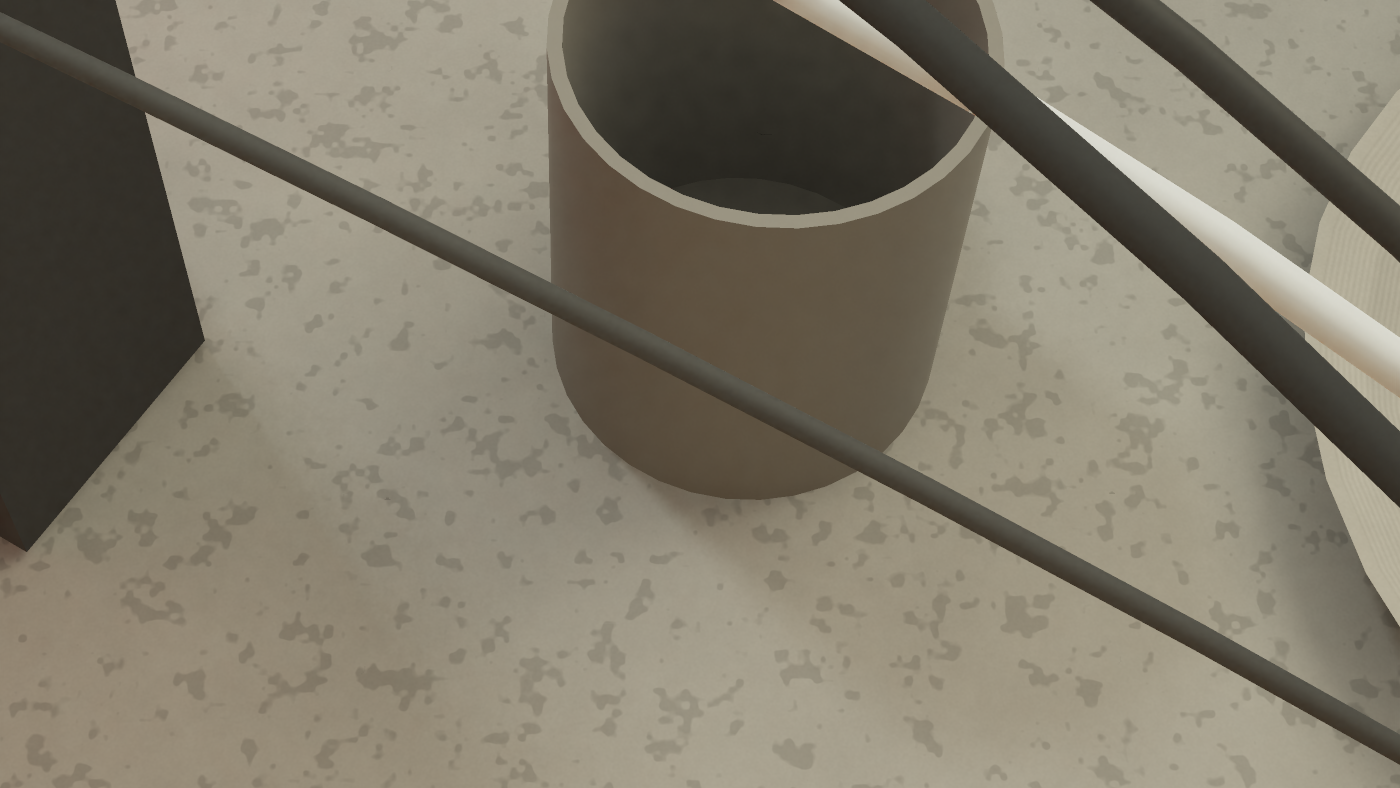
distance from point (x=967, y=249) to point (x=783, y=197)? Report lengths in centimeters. 4.6
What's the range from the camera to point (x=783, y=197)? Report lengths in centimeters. 55.5
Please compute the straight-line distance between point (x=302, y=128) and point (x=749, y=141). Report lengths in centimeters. 11.1
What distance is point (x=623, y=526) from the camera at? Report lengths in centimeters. 51.1
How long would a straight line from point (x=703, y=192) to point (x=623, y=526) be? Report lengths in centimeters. 9.1
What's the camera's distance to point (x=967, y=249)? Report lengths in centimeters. 55.4
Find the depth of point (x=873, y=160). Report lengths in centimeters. 53.2
